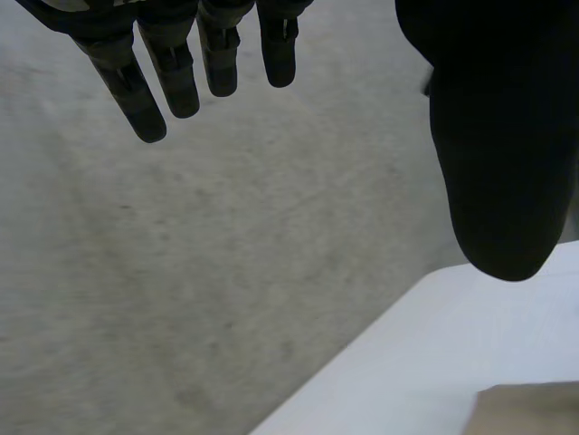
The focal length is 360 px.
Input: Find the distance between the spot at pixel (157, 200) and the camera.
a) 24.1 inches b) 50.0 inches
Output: a
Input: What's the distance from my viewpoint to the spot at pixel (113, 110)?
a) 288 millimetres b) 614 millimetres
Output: b
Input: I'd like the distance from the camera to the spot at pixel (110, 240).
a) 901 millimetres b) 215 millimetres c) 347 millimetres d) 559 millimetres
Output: d
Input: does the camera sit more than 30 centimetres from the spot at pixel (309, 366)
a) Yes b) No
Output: a
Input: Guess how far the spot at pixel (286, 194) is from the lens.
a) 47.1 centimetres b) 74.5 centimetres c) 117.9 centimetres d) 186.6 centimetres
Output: b
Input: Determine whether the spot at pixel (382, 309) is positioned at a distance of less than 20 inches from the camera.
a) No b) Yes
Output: a
